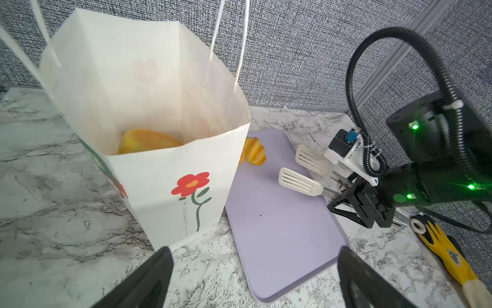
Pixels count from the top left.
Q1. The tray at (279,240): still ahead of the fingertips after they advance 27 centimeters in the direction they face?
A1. No

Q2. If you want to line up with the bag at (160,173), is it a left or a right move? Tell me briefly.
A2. Easy: left.

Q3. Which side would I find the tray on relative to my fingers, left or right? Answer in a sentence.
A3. It's right for the tray.

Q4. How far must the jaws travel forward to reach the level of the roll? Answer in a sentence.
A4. It's 33.9 centimeters.

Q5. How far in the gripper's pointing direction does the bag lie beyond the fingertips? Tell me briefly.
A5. 5.3 centimeters or so.

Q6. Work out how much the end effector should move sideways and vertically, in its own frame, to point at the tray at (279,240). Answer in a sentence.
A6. Move the gripper 6.0 centimeters to the right and 22.8 centimeters down.

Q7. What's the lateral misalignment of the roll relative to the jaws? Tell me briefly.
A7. 0.8 centimeters to the right, more or less.

